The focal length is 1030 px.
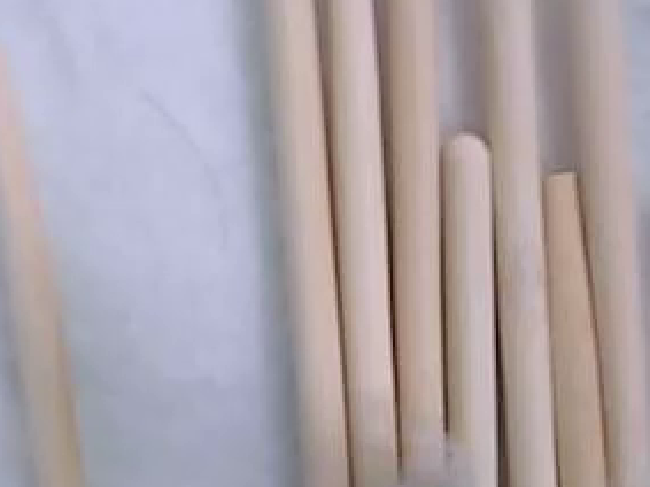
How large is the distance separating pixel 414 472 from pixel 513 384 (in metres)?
0.016

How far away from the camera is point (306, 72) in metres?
0.125

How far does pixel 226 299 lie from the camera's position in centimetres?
12.7

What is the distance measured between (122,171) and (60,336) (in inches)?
0.86

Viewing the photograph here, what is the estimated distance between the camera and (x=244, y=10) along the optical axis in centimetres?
12.5

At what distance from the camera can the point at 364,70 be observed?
0.410ft

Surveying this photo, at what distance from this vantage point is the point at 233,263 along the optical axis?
12.7 centimetres

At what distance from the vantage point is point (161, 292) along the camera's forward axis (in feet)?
0.417

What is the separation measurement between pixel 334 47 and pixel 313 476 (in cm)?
5.2

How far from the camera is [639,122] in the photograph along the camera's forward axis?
12.8 cm

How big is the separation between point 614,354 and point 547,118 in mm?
30

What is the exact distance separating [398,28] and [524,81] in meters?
0.016

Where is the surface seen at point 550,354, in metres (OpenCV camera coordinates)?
(0.027, 0.014, 0.128)

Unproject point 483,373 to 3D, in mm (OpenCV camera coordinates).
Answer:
(19, 16, 128)

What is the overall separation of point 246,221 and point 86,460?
0.037m

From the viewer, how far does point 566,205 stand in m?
0.127

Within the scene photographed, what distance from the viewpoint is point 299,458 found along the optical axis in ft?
0.423

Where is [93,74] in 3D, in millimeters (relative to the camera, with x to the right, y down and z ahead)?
(-28, -20, 125)
